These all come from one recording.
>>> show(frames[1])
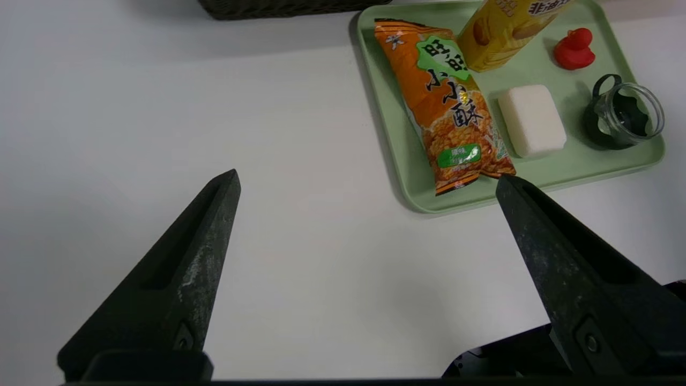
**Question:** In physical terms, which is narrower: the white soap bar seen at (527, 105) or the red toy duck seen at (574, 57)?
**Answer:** The red toy duck

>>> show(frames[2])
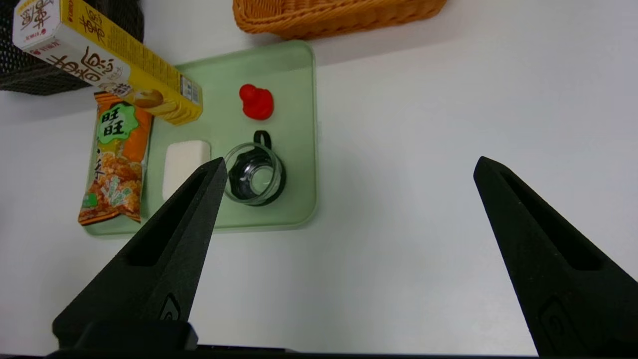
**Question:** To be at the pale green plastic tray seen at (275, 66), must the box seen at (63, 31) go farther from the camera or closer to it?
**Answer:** Farther

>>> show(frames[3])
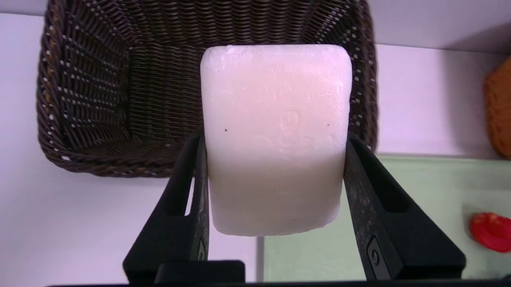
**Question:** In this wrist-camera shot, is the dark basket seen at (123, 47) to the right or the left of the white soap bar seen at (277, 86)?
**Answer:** Left

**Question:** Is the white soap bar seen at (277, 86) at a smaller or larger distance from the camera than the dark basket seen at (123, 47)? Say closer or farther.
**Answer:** Closer

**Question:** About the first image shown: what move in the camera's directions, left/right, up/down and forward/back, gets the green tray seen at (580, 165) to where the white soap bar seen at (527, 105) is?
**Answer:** Left by 7.9 cm; up by 6.9 cm; back by 2.4 cm

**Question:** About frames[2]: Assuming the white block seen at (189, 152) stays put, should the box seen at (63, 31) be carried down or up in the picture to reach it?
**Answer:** Down

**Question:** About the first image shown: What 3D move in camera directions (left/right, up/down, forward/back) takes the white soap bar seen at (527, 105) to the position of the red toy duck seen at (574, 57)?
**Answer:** Right by 8.7 cm; up by 7.5 cm; forward by 4.4 cm

